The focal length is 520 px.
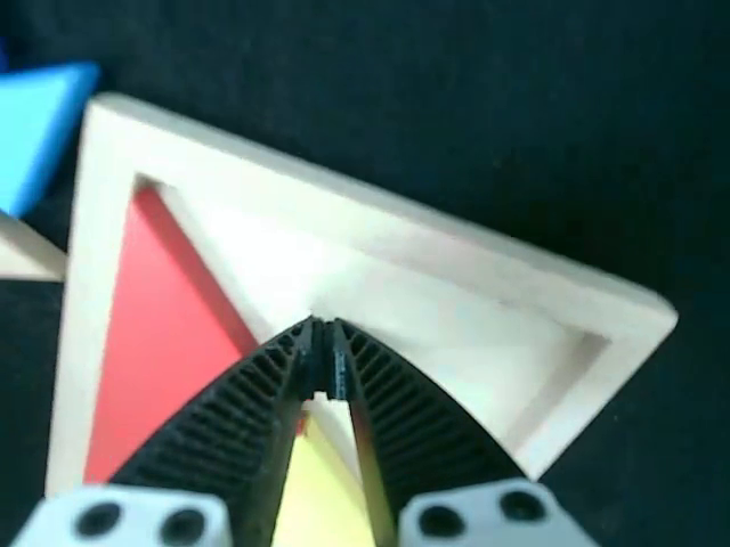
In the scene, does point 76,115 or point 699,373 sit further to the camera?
point 699,373

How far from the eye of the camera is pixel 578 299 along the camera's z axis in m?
0.109

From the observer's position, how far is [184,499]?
7.6 cm

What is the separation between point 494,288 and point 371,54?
5.3cm

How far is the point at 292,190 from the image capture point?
0.102 meters

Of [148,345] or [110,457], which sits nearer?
[148,345]

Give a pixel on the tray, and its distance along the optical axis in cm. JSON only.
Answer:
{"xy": [376, 228], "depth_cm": 10.4}

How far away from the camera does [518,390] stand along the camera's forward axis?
13.3 centimetres

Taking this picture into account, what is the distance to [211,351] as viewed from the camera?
0.125m

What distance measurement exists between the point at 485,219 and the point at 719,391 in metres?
0.079

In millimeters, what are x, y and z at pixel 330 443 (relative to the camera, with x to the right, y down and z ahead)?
(-8, 51, 149)

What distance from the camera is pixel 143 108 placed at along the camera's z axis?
100mm

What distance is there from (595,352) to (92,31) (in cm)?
12.2

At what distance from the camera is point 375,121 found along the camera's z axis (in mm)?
98

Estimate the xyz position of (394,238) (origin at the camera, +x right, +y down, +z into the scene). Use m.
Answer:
(0.007, -0.005, 0.105)

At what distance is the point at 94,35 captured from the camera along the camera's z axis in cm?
9.4

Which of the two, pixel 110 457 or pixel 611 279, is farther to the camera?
pixel 110 457

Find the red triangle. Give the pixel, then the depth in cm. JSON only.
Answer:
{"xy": [153, 309], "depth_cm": 12.0}

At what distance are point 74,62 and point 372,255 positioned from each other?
2.65 inches
